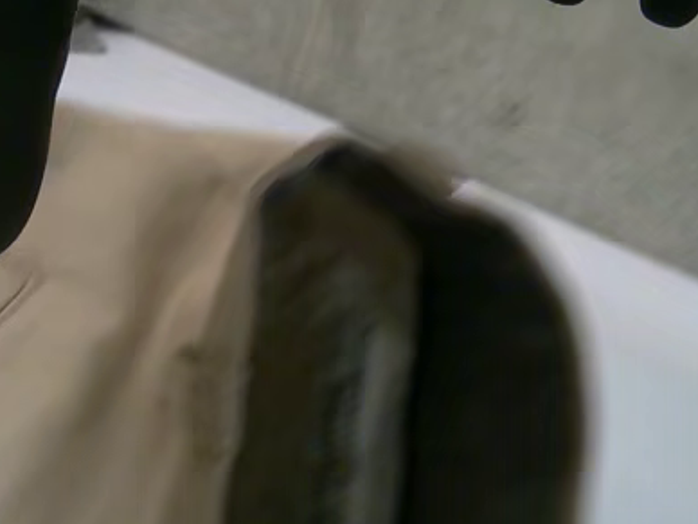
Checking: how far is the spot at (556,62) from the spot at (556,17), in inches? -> about 1.5 inches
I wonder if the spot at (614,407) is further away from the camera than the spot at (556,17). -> no
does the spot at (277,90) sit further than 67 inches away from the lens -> no
